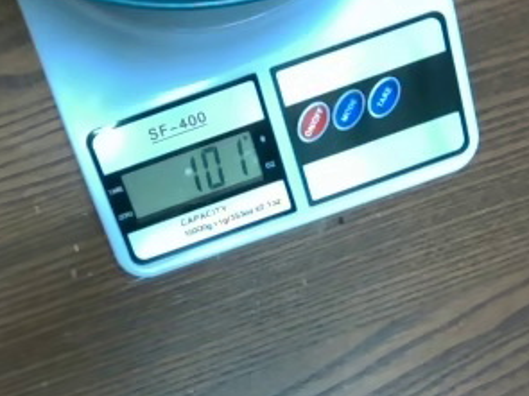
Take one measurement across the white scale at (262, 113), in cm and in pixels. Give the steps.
Real size ≈ 15.3 cm
Edges: (67, 128), (458, 30)
Size in the image = √((458 − 67)² + (128 − 30)²) = 403 px
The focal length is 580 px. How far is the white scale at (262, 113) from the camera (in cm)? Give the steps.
Depth = focal length × real size ÷ size in the image = 580 × 15.3 ÷ 403 = 22.0 cm
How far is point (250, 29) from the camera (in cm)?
21.4
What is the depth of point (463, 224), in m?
0.252
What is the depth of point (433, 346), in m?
0.260
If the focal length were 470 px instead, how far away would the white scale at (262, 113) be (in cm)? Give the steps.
Depth = focal length × real size ÷ size in the image = 470 × 15.3 ÷ 403 = 17.8 cm
